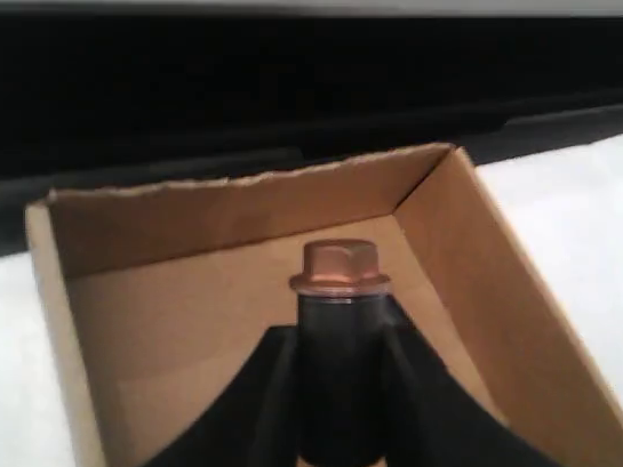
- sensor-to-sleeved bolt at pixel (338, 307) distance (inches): 4
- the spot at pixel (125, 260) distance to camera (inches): 8
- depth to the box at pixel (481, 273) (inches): 9
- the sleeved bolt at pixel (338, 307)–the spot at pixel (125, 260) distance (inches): 5
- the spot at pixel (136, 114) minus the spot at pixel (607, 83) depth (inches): -6
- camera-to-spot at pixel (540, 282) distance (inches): 8
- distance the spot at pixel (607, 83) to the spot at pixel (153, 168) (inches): 13
